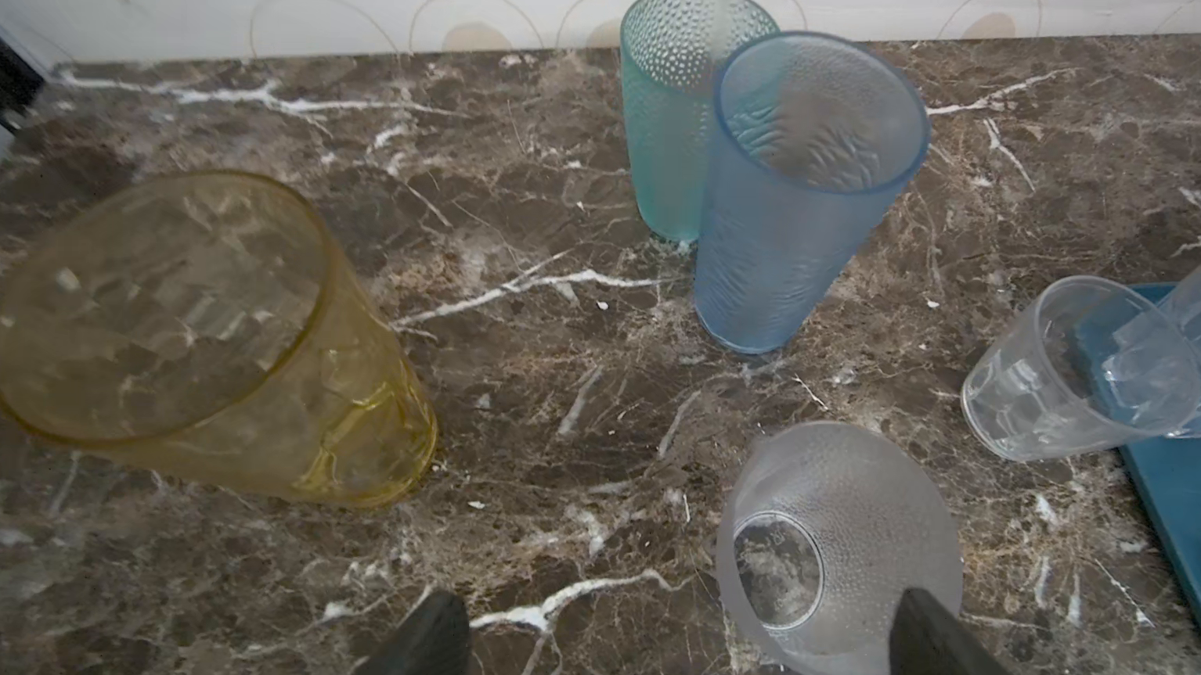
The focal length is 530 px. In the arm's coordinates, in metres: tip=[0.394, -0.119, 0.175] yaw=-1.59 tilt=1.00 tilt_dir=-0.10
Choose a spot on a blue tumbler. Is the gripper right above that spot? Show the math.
Blue tumbler: pixel (820, 140)
Spot straight below the gripper: (632, 636)
Gap right in the picture ≈ 0.070 m
Gap up in the picture ≈ 0.175 m
Picture right, in the arm's axes = (cos(yaw), sin(yaw)) = (cos(-1.59), sin(-1.59)) = (-0.019, -1.000)
Picture up, in the arm's axes = (-sin(yaw), cos(yaw)) = (1.000, -0.019)
Move = gap right * picture right + gap up * picture up = 0.070 * (-0.019, -1.000) + 0.175 * (1.000, -0.019) = (0.174, -0.073) m
New position = tip + move = (0.394, -0.119) + (0.174, -0.073) = (0.568, -0.192) m
Length of the move = sqrt(0.174^2 + (-0.073)^2) = 0.189 m
Lined up (within 0.02 m)? 0.189 >= 0.02, so no
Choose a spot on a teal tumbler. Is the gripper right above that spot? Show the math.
Teal tumbler: pixel (690, 23)
Spot straight below the gripper: (632, 636)
Gap right in the picture ≈ 0.014 m
Gap up in the picture ≈ 0.257 m
Picture right, in the arm's axes = (cos(yaw), sin(yaw)) = (cos(-1.59), sin(-1.59)) = (-0.019, -1.000)
Picture up, in the arm's axes = (-sin(yaw), cos(yaw)) = (1.000, -0.019)
Move = gap right * picture right + gap up * picture up = 0.014 * (-0.019, -1.000) + 0.257 * (1.000, -0.019) = (0.257, -0.019) m
New position = tip + move = (0.394, -0.119) + (0.257, -0.019) = (0.651, -0.138) m
Length of the move = sqrt(0.257^2 + (-0.019)^2) = 0.258 m
Lined up (within 0.02 m)? 0.258 >= 0.02, so no
